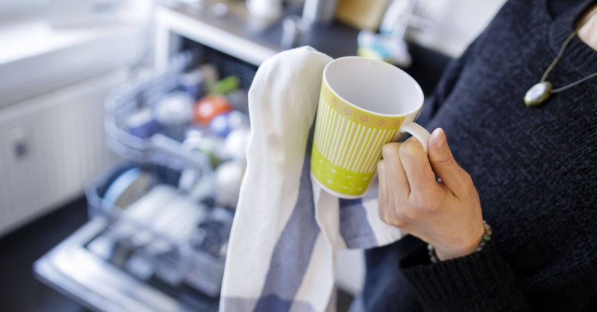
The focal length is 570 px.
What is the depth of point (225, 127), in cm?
105.9
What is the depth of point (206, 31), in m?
1.04
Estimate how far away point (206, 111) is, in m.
1.09
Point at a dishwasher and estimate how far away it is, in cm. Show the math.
Location: (162, 191)
Opposite edges: (114, 309), (218, 51)
Span in the image = √((218 − 114)² + (309 − 51)²) = 278 px
True span ≈ 51.1 cm
Distance = focal length × true span / span in the image = 570 × 51.1 / 278 = 104.8 cm
